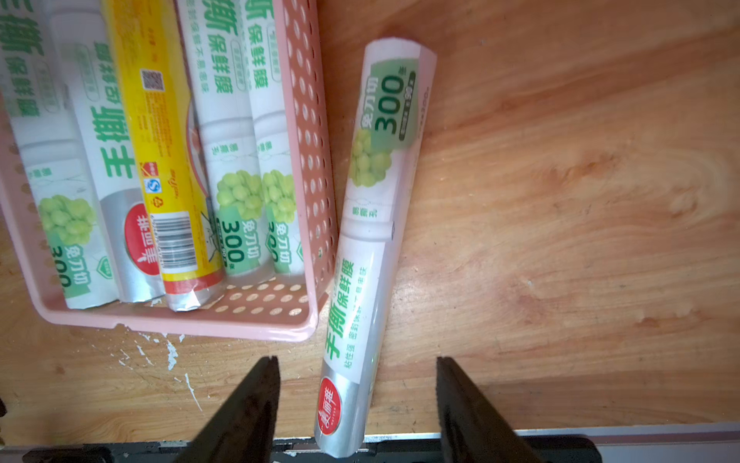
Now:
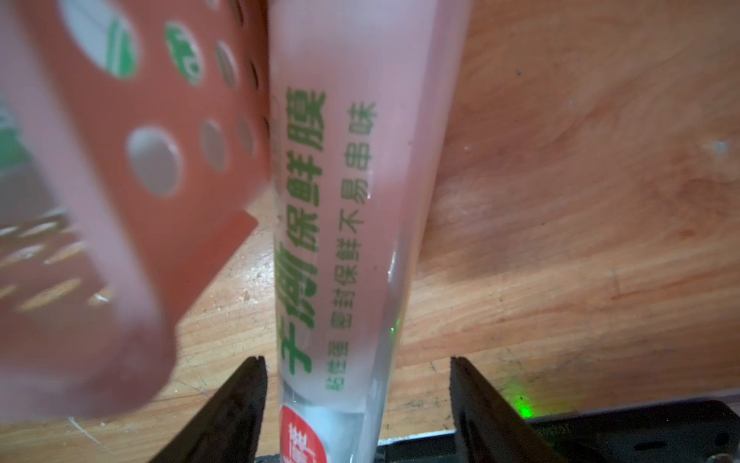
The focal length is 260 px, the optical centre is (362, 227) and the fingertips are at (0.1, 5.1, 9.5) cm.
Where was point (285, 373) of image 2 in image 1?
[327, 359]
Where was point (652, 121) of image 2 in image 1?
[496, 268]
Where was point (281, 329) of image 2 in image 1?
[328, 338]
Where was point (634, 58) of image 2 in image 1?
[482, 243]
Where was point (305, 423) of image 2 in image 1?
[333, 386]
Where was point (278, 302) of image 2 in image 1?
[329, 327]
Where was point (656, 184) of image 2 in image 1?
[506, 295]
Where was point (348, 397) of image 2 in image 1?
[353, 372]
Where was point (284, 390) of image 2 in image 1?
[325, 368]
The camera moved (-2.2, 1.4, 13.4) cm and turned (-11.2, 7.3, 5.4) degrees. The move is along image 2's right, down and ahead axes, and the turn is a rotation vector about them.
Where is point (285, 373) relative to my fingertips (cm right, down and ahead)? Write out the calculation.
Match in image 1: (327, 359)
Lens distortion: small, but non-square pixels can throw off triangulation
Estimated depth: about 9.2 cm
Right of the camera: about -2.8 cm
Down from the camera: about 4.8 cm
Offset = (right, down, depth) - fingertips = (-2.8, 4.8, 9.2) - (0.1, 5.1, 9.5) = (-2.9, -0.3, -0.3) cm
If I closed now, would that point be between the fingertips? maybe
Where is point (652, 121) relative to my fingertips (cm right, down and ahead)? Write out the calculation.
Match in image 1: (496, 268)
Lens distortion: small
Without the rotation = (496, 268) rotated by (11.2, -7.3, -5.4) degrees = (456, 206)
Parallax in x = 456 - 652 = -196 px
Pixels from centre = 456 - 362 = 94 px
Depth = (focal length * move right - pixels from centre * move ahead) / parallax = (260 * (-2.2) - 94 * 13.4) / (-196) = (-572 - 1259.6) / (-196) = -1831.6 / (-196) = 9.3 cm
Right of the camera: about 10.5 cm
Down from the camera: about -3.5 cm
Offset = (right, down, depth) - fingertips = (10.5, -3.5, 9.3) - (0.1, 5.1, 9.5) = (10.4, -8.6, -0.2) cm
If I closed now, would that point be between the fingertips? no
